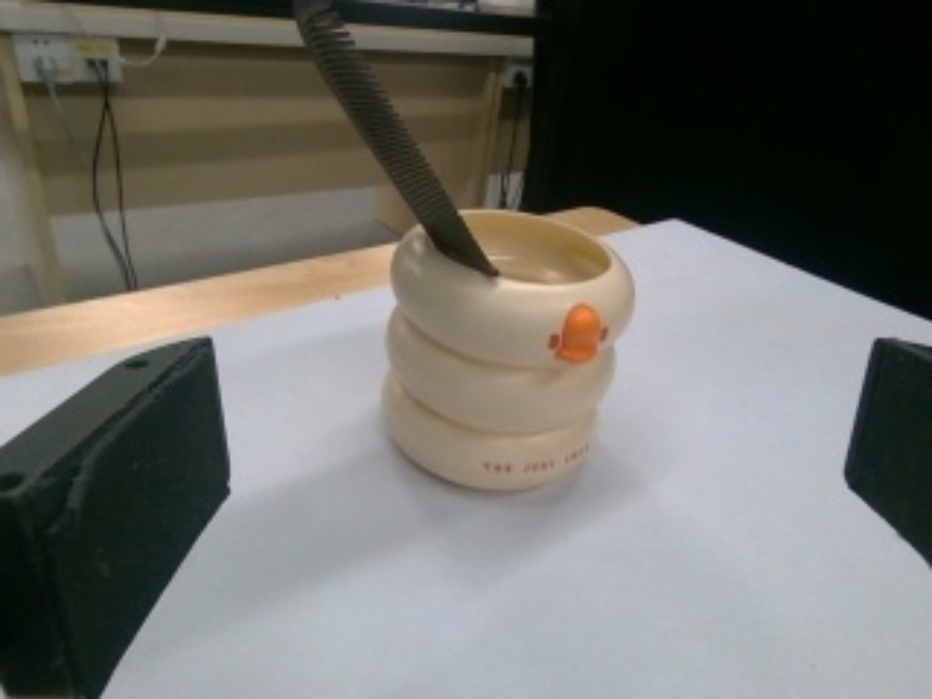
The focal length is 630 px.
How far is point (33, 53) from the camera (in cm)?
117.4
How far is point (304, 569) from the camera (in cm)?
23.7
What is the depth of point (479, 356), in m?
0.242
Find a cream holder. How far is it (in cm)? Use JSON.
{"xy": [502, 342], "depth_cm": 23.4}
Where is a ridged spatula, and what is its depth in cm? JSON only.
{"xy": [348, 71], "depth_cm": 19.4}
